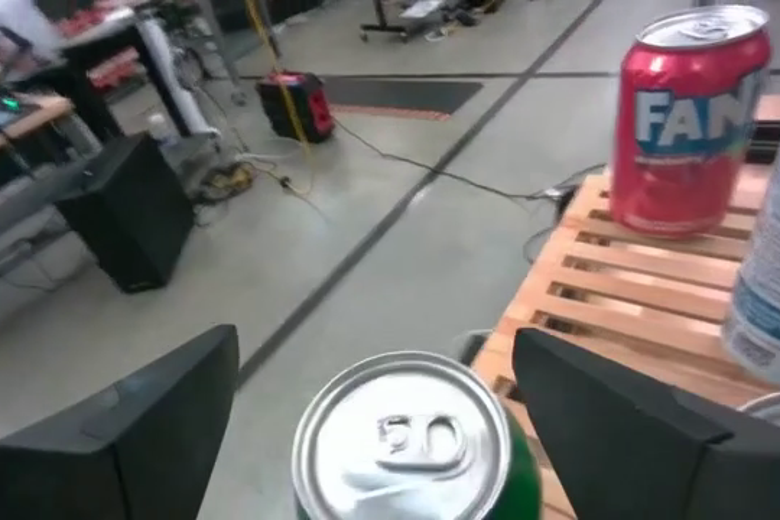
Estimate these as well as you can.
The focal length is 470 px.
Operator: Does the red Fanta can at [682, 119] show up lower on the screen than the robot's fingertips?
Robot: no
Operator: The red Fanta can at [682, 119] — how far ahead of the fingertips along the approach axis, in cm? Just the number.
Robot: 15.7
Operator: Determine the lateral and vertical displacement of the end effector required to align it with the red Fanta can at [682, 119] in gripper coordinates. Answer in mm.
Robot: right: 171 / up: 44
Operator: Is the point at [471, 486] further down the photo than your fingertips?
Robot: yes
